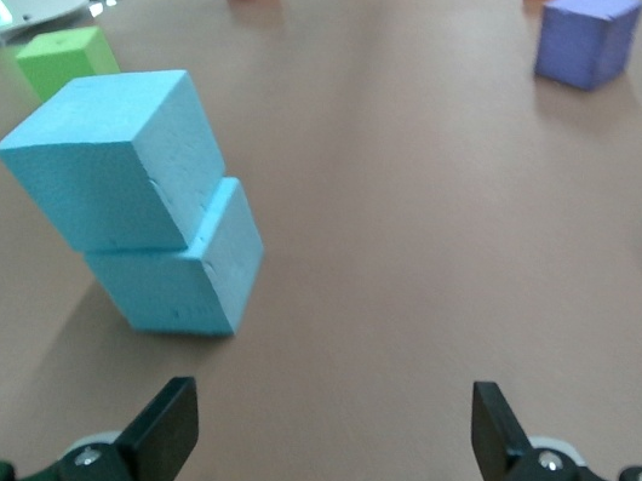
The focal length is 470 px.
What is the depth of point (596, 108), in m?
0.387
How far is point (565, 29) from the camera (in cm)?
39.4
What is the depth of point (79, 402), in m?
0.229
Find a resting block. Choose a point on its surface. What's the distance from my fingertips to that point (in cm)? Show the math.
Where the fingertips would meet: pixel (339, 390), depth: about 16.4 cm
Resting block: pixel (118, 158), depth: about 17.9 cm
Ahead = object depth - fingertip depth = 17.9 - 16.4 = 1.5 cm
Right of the fingertips: about -8.6 cm
Down from the fingertips: about -8.4 cm
Distance = sqrt(ahead^2 + right^2 + down^2) = sqrt(1.5^2 + (-8.6)^2 + (-8.4)^2) = 12.1 cm
